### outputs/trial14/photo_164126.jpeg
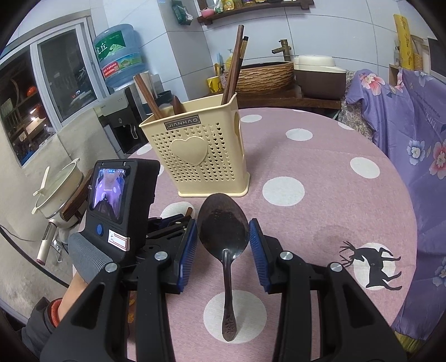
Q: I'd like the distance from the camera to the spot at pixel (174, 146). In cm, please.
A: 23.8 centimeters
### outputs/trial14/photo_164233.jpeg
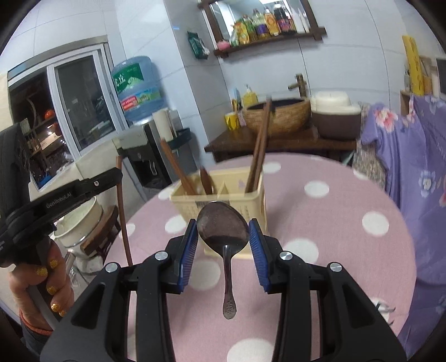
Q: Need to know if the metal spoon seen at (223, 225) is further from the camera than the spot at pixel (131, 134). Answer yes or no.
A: no
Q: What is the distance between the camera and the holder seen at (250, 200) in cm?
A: 21.5 centimeters
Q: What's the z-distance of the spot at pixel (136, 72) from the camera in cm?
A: 71.1 centimeters
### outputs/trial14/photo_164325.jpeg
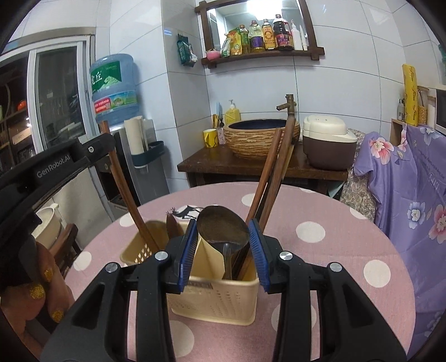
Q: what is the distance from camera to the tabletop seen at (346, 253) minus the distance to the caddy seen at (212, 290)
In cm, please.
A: 12.9 centimeters
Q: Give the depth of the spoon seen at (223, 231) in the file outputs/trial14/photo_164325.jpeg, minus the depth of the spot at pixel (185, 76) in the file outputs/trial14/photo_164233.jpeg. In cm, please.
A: -68.7 centimeters
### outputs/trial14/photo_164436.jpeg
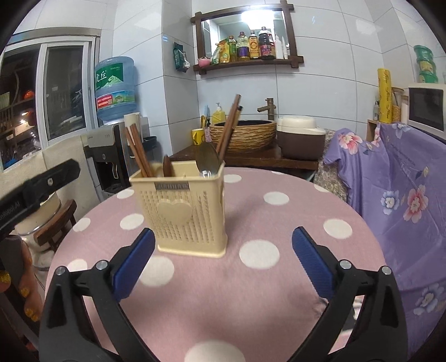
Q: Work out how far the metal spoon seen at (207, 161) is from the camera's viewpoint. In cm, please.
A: 24.7 centimeters
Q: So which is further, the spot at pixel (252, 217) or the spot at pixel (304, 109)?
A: the spot at pixel (304, 109)
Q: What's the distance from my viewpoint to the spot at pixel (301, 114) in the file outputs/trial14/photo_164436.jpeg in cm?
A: 102.1 centimeters
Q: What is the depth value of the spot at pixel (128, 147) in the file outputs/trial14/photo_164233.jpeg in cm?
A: 94.2 centimeters
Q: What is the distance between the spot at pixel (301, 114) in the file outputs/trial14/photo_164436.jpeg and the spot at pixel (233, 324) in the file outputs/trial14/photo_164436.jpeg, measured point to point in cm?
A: 118.6 centimeters
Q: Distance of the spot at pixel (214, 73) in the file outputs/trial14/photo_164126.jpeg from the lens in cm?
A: 107.7 centimeters
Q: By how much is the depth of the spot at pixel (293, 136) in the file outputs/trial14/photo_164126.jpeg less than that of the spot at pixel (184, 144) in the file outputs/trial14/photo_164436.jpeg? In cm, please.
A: 71.0 centimeters
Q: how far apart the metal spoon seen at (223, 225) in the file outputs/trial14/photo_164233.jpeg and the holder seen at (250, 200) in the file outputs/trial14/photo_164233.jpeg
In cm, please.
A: 10.0 centimeters
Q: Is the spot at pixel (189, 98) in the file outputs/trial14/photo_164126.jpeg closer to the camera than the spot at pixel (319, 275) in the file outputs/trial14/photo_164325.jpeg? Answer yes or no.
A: no
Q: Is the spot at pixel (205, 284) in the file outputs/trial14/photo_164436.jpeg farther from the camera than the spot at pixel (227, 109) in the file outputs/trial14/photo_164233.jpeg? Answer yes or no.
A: no
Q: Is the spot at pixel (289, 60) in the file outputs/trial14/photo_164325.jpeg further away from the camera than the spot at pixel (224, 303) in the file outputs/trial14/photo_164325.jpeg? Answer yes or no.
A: yes
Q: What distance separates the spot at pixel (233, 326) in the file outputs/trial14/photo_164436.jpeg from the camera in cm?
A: 15.9 centimeters
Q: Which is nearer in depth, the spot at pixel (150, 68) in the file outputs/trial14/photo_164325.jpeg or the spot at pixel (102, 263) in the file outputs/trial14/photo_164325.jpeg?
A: the spot at pixel (102, 263) in the file outputs/trial14/photo_164325.jpeg
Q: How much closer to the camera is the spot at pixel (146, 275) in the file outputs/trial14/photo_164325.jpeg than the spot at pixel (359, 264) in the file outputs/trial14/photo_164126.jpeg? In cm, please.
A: 7.9 centimeters
